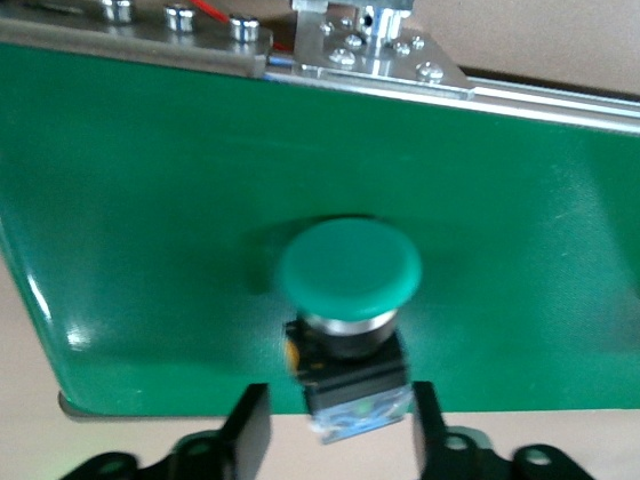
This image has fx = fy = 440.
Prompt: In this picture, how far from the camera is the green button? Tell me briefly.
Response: That's 12.9 centimetres.

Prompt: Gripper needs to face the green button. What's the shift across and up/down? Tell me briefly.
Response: Roughly 0.4 centimetres to the right and 5.6 centimetres up.

